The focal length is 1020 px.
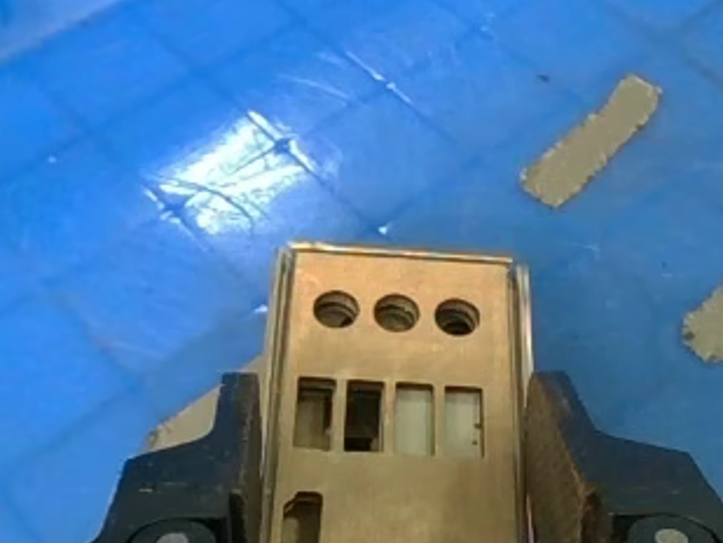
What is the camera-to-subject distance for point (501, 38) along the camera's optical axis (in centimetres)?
27.0

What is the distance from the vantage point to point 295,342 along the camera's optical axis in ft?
0.592

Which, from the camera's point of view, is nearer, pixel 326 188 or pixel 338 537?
pixel 338 537

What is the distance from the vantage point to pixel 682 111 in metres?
0.259

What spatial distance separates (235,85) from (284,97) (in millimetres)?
13

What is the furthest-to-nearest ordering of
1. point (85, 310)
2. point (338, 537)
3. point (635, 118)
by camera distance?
point (635, 118) > point (85, 310) > point (338, 537)

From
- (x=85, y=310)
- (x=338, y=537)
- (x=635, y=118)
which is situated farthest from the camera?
(x=635, y=118)

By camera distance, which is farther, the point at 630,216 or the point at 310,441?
the point at 630,216

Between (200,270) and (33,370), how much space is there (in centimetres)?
4.1

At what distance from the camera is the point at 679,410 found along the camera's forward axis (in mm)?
209

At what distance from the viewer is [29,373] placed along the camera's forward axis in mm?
204

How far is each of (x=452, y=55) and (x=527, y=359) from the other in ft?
0.363

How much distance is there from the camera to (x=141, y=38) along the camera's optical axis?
26.2 cm

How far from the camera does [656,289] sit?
22.6 cm

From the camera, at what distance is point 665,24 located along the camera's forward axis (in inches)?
10.88

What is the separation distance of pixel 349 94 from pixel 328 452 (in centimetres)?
11.4

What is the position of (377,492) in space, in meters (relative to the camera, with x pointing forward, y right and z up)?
(0.164, 0.003, -0.036)

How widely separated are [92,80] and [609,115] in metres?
0.126

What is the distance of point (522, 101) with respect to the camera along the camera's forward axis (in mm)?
257

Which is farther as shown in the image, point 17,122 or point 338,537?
point 17,122

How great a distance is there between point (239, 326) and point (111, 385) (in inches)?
1.15

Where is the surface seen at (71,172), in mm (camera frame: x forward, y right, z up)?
(236, -67, 22)

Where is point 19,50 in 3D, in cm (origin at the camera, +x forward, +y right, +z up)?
(25.7, -8.5, 5.4)
